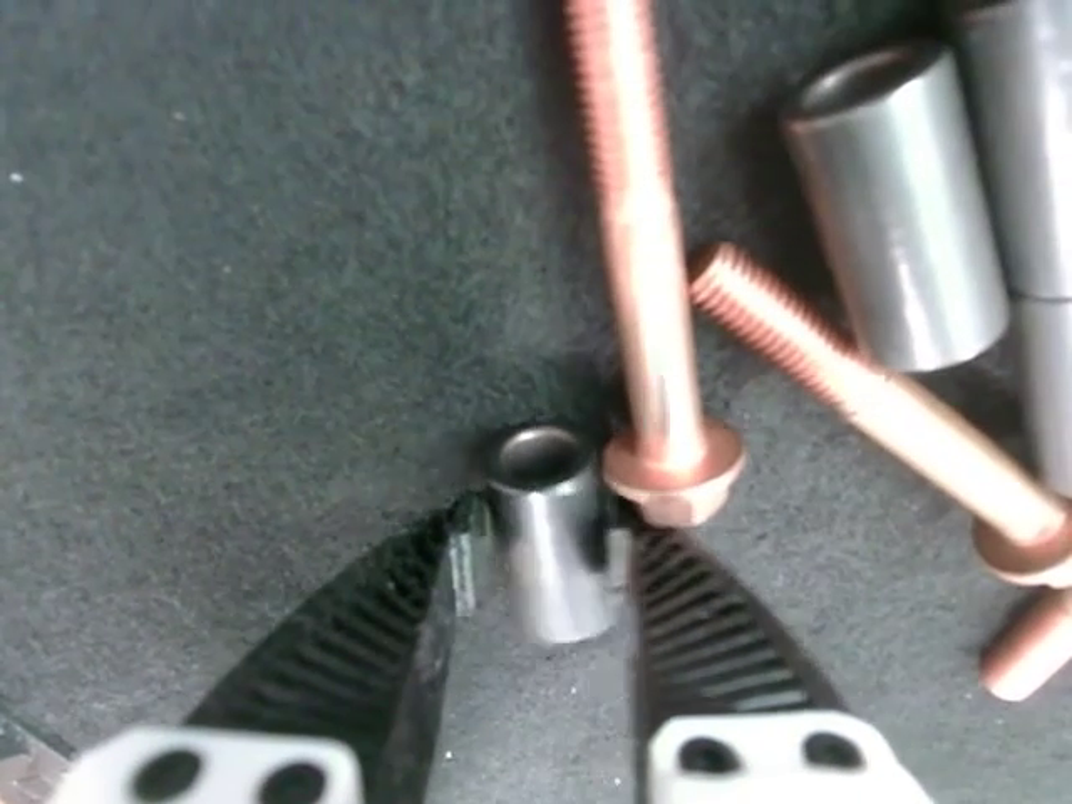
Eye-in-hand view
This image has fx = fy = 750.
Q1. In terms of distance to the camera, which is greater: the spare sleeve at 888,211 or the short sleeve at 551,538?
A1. the short sleeve

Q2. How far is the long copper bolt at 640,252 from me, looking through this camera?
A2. 9.6 centimetres

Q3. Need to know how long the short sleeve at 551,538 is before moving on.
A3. 3.7 centimetres

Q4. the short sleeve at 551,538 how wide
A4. 2.0 centimetres

